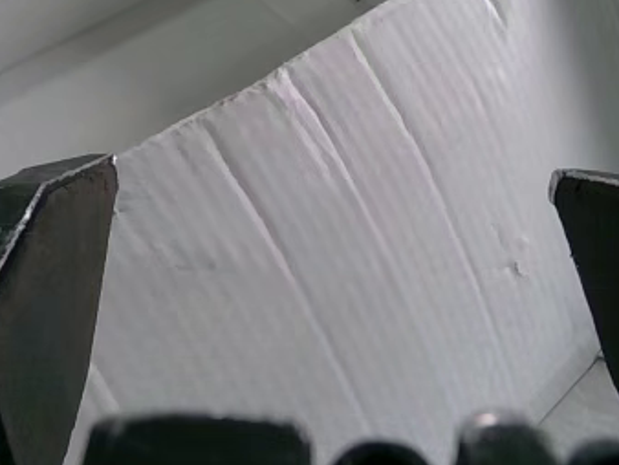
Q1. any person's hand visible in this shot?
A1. No, there's no hand in view.

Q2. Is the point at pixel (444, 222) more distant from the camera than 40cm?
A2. no

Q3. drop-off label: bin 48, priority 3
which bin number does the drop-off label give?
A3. The label says bin 48.

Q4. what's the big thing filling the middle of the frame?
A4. a white cardboard sheet or panel

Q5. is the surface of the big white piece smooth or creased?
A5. It's creased, with several long lines running across it.

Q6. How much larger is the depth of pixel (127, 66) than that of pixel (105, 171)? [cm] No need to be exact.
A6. Looks like 19cm.

